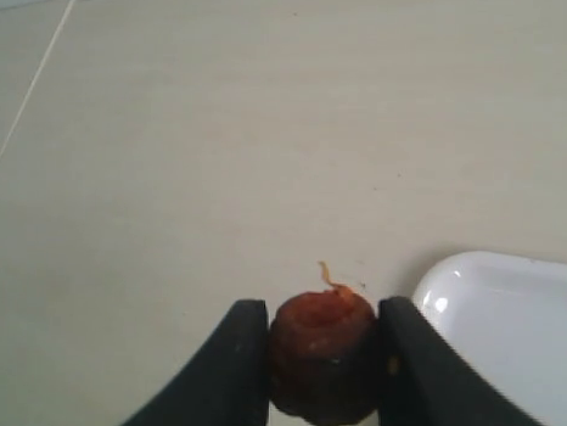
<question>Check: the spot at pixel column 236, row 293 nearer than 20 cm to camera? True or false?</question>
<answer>False</answer>
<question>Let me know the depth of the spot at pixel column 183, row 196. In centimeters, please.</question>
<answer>43.4 cm</answer>
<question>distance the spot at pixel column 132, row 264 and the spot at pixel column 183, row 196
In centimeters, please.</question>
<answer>6.1 cm</answer>
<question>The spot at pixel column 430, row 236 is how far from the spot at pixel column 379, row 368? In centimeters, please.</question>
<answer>20.9 cm</answer>
